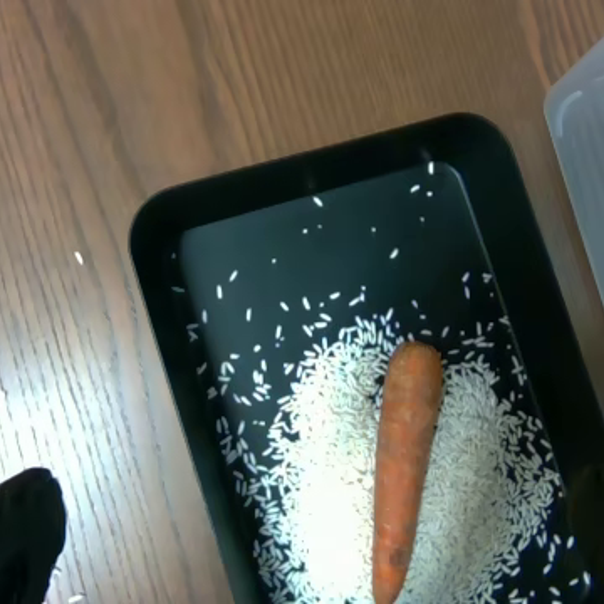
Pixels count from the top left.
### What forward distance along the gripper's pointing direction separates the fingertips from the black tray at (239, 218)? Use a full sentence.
Along the tool axis, the black tray at (239, 218) sits beyond the tool tip by 200 mm.

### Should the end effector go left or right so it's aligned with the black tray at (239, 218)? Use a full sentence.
To bring the tool in line with the black tray at (239, 218), nudge it left.

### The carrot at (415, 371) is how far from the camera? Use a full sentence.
The estimated depth of the carrot at (415, 371) from the camera is 259 mm.

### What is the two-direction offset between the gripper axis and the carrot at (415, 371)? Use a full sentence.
The sideways and vertical offset from the gripper's axis to the carrot at (415, 371) is 49 mm right and 71 mm down.

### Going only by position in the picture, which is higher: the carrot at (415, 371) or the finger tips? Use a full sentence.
In the picture, the carrot at (415, 371) appears higher than the finger tips.

